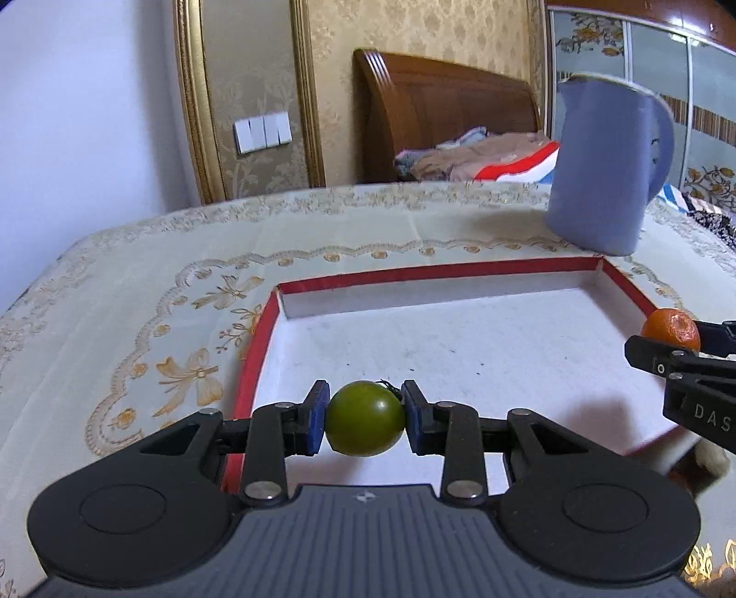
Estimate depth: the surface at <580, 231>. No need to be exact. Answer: Roughly 38 cm.
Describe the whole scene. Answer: A black gripper holds a round green fruit, which looks like a tomato, in front of a white tray with a red rim. The tray sits on a patterned tablecloth with a bluish jug behind it, and another gripper on the right holds an orange fruit. A wooden headboard and wardrobe panels can be seen in the background.
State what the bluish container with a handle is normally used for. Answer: Holding and pouring liquids
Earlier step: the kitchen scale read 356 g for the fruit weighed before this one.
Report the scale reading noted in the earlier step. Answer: The scale read 356 g.
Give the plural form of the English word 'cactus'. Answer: Cacti or cactuses
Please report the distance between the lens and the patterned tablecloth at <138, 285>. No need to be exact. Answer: The camera is 37 cm from the patterned tablecloth at <138, 285>.
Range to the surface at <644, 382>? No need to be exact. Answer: Roughly 20 cm from the viewpoint.
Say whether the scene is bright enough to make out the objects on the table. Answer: Yes, the scene is well lit and the objects on the table are easy to make out.
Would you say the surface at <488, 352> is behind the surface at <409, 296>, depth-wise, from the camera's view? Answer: no
